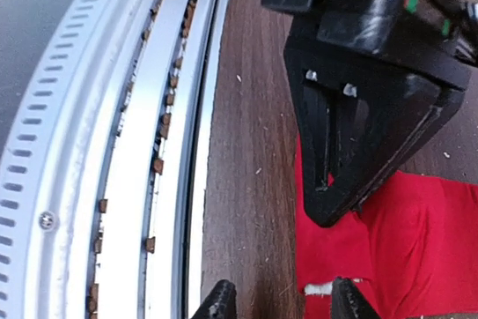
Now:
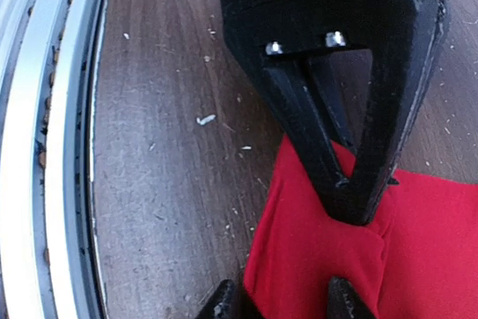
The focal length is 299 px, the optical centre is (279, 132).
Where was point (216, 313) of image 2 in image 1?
on the gripper
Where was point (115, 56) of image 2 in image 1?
[230, 94]
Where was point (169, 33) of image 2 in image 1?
[275, 82]
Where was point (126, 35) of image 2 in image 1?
[238, 78]
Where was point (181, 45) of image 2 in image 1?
[285, 94]
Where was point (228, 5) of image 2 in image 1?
moved
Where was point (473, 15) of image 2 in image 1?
out of view
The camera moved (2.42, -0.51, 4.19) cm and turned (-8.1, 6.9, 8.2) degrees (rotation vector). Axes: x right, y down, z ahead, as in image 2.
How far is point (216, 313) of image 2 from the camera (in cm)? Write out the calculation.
Same point in image 1: it moves with the camera, so can't triangulate
Depth ~ 7.0 cm
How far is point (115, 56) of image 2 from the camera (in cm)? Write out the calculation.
Same point in image 1: (230, 94)
Lens distortion: too large to triangulate
Depth ~ 12.9 cm
